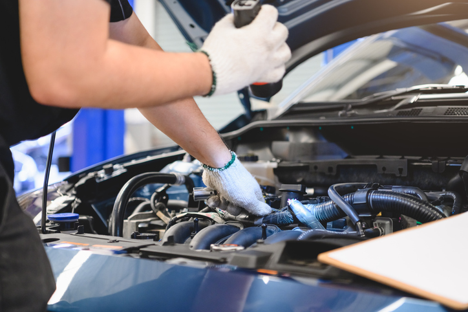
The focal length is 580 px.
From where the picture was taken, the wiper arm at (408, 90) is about 168 centimetres away.
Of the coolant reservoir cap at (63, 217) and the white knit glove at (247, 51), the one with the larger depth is the coolant reservoir cap.
